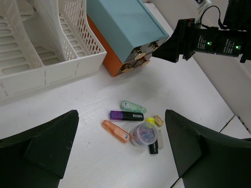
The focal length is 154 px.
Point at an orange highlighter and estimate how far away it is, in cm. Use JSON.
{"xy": [115, 131], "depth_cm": 40.8}
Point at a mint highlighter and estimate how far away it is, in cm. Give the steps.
Pixel: (133, 107)
Opposite edges: (120, 103), (146, 112)
Span in pixels = √((146 - 120)² + (112 - 103)²) = 28 px
Real span ≈ 8.7 cm
Depth = focal length × real span / span in pixels = 154 × 8.7 / 28 = 47.9 cm
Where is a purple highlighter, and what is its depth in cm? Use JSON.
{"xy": [126, 115], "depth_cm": 43.9}
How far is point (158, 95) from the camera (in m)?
0.548
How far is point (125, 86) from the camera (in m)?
0.501
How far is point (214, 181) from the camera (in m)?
0.069
